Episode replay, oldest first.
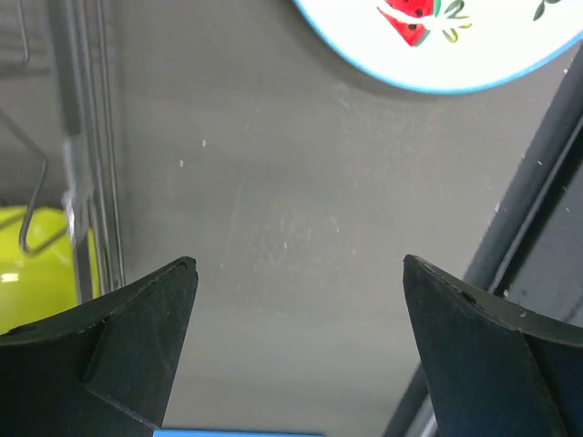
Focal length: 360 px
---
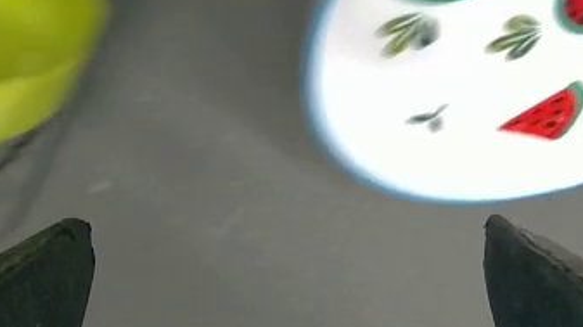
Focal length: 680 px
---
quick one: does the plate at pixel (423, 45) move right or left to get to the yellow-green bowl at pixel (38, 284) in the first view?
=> Left.
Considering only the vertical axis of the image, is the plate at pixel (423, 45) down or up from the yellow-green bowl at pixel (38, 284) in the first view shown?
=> Up.
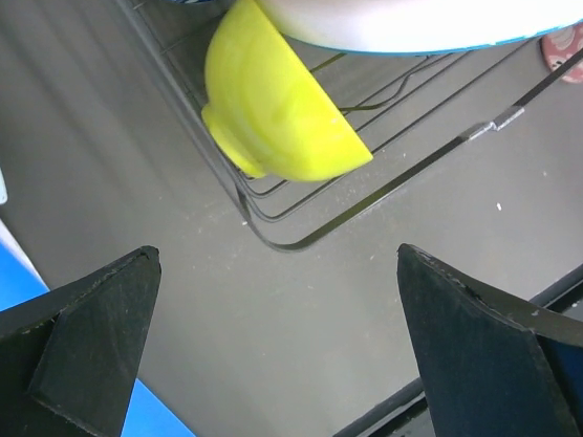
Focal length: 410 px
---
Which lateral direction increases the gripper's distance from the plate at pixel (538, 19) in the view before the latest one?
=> Left.
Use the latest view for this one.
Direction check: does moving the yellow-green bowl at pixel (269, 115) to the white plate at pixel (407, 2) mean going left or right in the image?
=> Right.
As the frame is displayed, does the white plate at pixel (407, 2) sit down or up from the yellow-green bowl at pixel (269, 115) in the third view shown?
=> Up.
